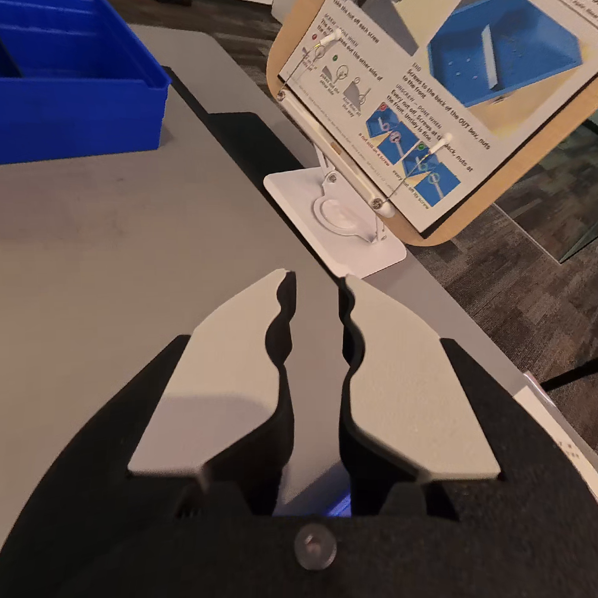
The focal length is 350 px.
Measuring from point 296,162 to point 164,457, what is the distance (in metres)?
0.614

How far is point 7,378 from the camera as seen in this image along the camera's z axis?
29.9 cm

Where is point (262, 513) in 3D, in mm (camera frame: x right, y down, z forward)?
(-30, 185, 299)

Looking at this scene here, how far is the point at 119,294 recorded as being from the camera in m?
0.372

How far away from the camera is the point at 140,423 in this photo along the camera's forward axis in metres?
0.071

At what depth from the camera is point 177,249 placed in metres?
0.428

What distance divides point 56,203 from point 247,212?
22.1 centimetres

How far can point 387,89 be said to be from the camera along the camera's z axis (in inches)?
14.53

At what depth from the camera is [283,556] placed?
1.86 inches

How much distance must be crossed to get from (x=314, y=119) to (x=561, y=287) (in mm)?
2421

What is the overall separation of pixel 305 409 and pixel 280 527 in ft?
1.068

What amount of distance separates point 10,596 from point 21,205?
1.489 feet

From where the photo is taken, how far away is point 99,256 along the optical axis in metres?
0.390

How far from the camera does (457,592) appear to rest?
43 millimetres

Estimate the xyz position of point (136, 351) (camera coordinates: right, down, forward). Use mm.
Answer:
(-155, 50, 344)

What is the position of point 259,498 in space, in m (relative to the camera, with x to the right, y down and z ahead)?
(-0.033, 0.175, 0.304)

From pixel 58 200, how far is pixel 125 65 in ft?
0.767

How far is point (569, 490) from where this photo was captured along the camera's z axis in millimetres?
57
